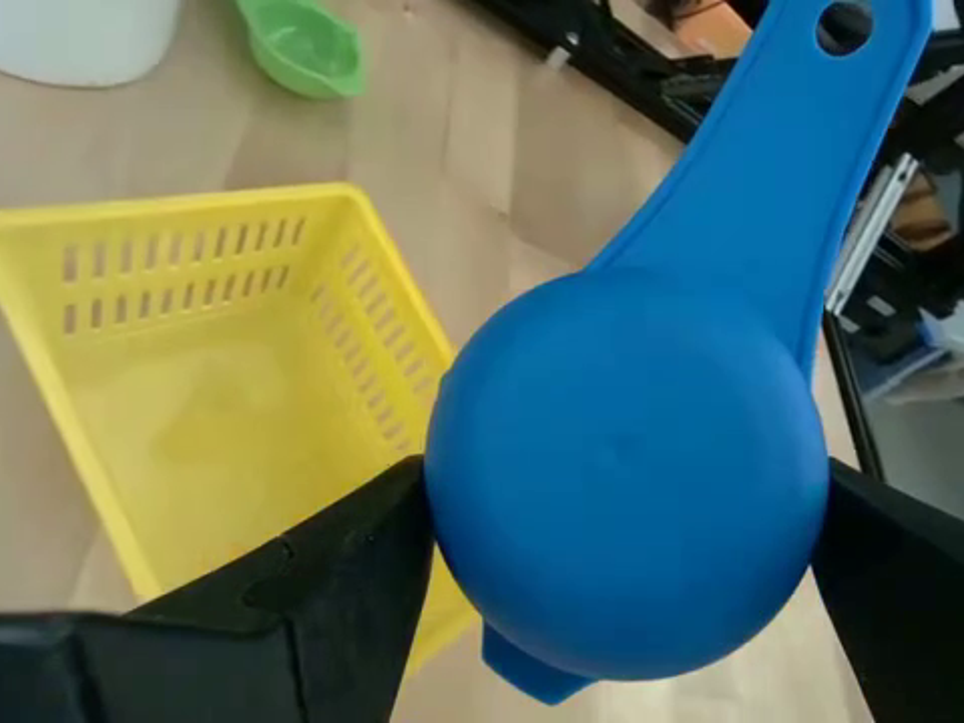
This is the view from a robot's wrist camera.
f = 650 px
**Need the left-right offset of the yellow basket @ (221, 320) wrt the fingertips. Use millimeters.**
left by 134 mm

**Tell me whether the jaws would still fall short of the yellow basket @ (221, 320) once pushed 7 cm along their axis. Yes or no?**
yes

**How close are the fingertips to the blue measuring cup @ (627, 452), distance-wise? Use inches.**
1.1 in

